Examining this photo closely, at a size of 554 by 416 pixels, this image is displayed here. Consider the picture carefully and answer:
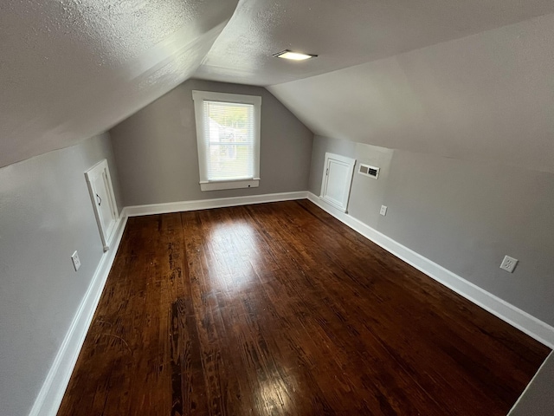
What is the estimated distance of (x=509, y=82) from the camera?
125 centimetres

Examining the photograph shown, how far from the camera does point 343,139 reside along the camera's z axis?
138 inches

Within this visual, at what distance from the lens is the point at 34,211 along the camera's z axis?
1265mm

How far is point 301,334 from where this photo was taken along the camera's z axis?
70.1 inches

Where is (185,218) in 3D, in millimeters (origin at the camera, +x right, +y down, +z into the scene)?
(-1298, 154, 3516)

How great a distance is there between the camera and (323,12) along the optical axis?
107cm

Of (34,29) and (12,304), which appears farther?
(12,304)

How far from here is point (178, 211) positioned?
3.72m

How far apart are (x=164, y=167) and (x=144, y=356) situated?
2520mm

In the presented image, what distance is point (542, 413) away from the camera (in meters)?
0.58

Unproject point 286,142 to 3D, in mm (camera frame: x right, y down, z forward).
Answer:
(148, -1064, 4027)

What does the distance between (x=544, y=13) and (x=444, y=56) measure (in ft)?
1.48

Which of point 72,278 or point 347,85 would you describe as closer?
point 72,278

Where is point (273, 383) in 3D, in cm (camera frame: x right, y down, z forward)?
(-2, 103, 145)

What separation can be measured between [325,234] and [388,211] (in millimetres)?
823

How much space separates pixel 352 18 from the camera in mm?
1104

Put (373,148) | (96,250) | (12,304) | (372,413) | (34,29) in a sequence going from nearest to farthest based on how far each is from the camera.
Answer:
(34,29), (12,304), (372,413), (96,250), (373,148)

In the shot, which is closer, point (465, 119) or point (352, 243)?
point (465, 119)

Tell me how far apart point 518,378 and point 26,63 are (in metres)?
2.60

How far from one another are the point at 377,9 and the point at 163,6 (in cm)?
85

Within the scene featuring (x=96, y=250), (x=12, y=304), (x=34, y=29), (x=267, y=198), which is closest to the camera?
(x=34, y=29)

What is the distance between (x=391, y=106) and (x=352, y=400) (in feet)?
6.94

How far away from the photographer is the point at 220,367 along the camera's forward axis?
4.99ft
